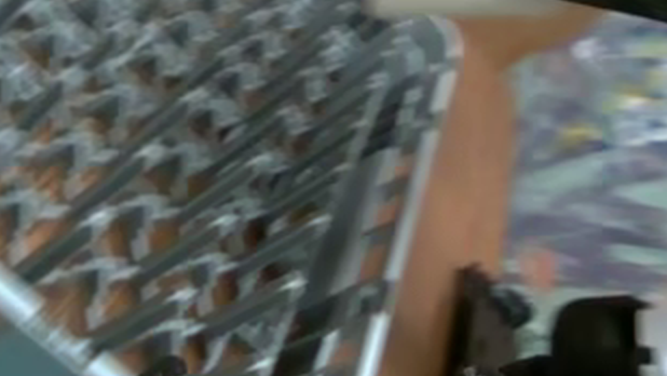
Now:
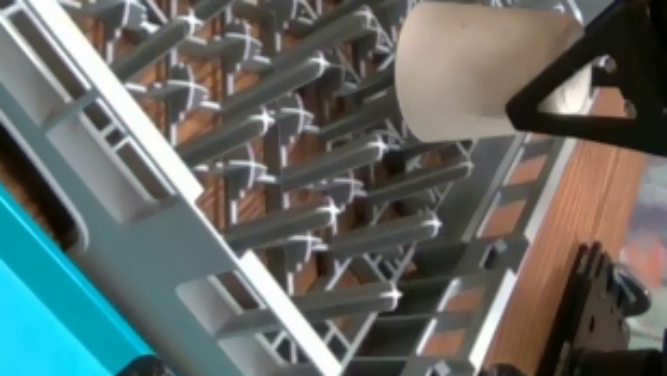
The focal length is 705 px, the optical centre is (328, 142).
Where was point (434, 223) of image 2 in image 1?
[295, 284]
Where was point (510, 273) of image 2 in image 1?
[379, 316]
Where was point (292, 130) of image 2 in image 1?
[140, 222]
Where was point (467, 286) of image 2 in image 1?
[344, 337]
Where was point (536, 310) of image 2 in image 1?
[426, 342]
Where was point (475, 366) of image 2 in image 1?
out of view
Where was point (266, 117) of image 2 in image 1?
[99, 219]
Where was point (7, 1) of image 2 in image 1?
out of view
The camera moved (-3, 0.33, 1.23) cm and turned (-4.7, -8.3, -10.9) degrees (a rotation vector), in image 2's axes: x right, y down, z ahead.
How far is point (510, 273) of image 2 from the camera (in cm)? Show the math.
In image 1: (379, 316)
Lens distortion: small
With the camera's turn undone = (379, 316) rotated by (4.7, 8.3, 10.9) degrees = (452, 275)
Disparity in x = 452 - 510 = -58 px
Pixels from centre = 452 - 328 = 124 px
Depth = (focal length * move right - pixels from centre * move ahead) / disparity = (705 * (-3) - 124 * 1.23) / (-58) = (-2115 - 152.52) / (-58) = -2267.52 / (-58) = 39.1 cm
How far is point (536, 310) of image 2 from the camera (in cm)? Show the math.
In image 1: (426, 342)
Lens distortion: small
With the camera's turn undone = (426, 342) rotated by (4.7, 8.3, 10.9) degrees = (494, 310)
Disparity in x = 494 - 536 = -42 px
Pixels from centre = 494 - 328 = 166 px
Depth = (focal length * move right - pixels from centre * move ahead) / disparity = (705 * (-3) - 166 * 1.23) / (-42) = (-2115 - 204.18) / (-42) = -2319.18 / (-42) = 55.2 cm
